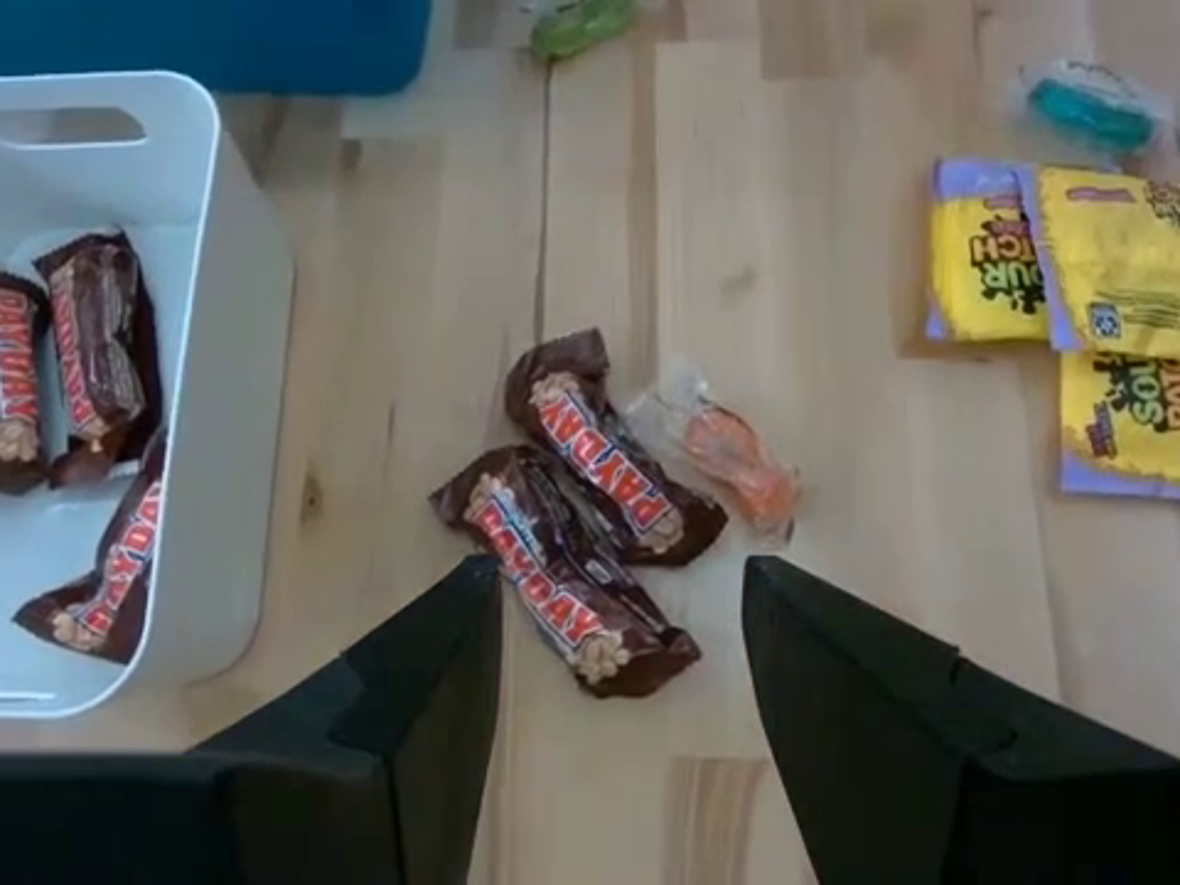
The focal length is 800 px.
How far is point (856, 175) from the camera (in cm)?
31.3
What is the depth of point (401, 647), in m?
0.077
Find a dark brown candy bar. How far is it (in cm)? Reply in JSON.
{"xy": [608, 630], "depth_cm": 25.2}
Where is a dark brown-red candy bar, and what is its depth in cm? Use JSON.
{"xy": [662, 519], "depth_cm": 26.2}
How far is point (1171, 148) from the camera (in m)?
0.305
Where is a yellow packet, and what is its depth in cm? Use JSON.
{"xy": [1139, 261], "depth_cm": 27.7}
